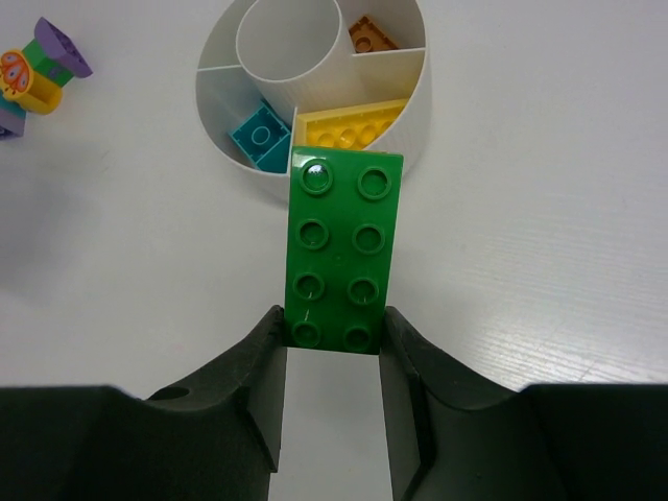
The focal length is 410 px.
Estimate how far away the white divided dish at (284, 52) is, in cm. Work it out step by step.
Real span ~ 14.8 cm
Opposite edges: (196, 100), (430, 100)
Span in the image = 430 - 196 = 234 px
Distance from the camera = focal length * real span / span in the image = 410 * 14.8 / 234 = 25.9 cm
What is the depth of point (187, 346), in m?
0.327
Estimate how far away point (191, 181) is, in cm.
36.0
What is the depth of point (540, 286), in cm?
27.0
